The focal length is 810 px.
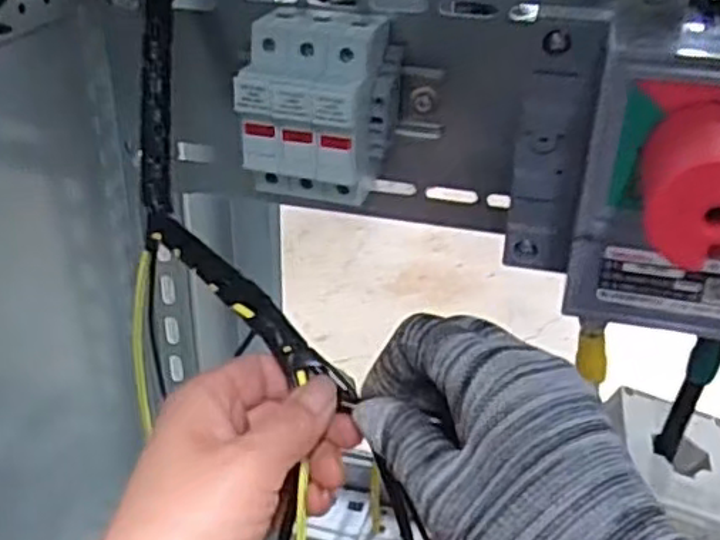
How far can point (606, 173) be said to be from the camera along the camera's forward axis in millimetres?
296

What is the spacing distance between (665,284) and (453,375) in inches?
3.78

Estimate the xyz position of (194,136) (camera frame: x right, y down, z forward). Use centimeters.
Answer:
(-9.1, -7.3, 44.3)

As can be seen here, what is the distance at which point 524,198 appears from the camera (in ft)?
1.157

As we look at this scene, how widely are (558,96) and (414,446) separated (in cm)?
14.9

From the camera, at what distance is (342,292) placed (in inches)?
92.90

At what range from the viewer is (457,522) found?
0.270m

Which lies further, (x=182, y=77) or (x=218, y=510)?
(x=182, y=77)

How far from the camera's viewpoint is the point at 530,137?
33.7 cm

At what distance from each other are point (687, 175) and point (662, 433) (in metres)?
0.202

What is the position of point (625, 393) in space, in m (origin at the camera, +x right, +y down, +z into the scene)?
(0.137, 0.064, 0.425)

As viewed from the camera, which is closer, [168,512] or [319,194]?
[168,512]

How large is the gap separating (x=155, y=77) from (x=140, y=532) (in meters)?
0.211

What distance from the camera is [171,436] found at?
294 mm

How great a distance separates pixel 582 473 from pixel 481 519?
3.6 cm

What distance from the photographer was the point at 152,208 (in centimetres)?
38.1

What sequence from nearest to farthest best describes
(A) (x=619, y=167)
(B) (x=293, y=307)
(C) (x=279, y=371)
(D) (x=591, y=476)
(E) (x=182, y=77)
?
1. (D) (x=591, y=476)
2. (A) (x=619, y=167)
3. (C) (x=279, y=371)
4. (E) (x=182, y=77)
5. (B) (x=293, y=307)

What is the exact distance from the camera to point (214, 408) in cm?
31.0

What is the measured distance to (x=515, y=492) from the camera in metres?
0.262

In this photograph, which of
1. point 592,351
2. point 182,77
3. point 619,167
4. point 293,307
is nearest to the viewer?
point 619,167

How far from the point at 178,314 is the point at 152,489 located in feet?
0.779

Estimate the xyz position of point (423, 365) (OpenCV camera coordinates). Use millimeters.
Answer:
(23, 35, 299)

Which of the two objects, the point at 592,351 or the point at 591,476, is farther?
the point at 592,351
